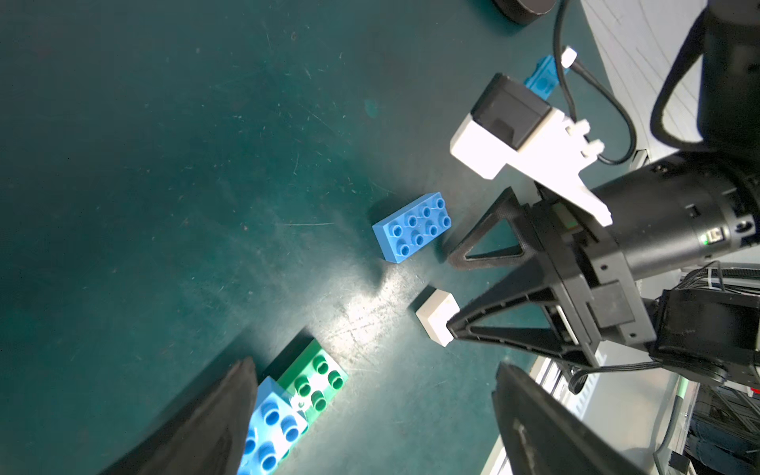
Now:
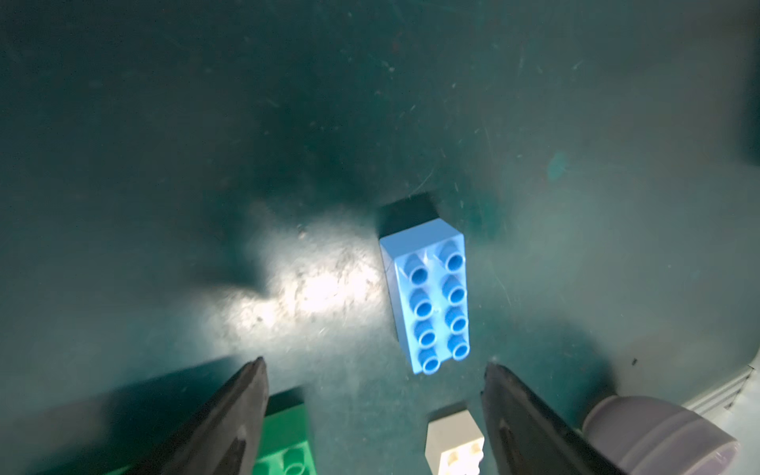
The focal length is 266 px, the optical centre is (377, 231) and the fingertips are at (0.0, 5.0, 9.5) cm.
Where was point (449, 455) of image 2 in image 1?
[432, 316]
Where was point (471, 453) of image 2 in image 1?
[446, 305]
